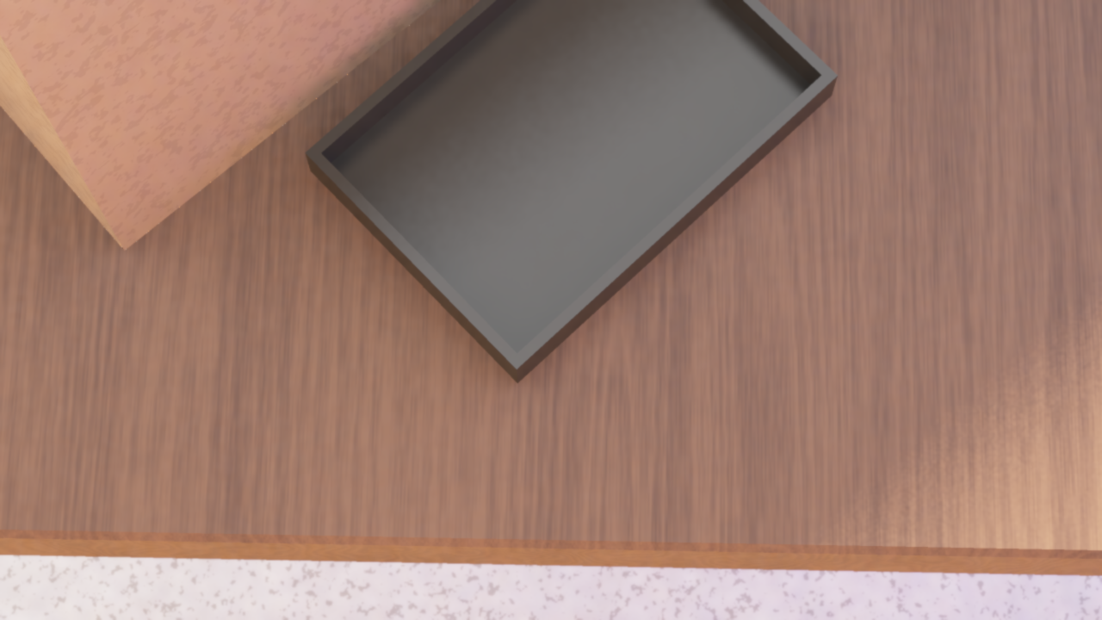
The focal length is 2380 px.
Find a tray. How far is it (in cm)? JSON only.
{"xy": [563, 151], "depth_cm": 66.2}
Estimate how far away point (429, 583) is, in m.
1.33
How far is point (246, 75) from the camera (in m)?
0.62
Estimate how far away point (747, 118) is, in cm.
66.5
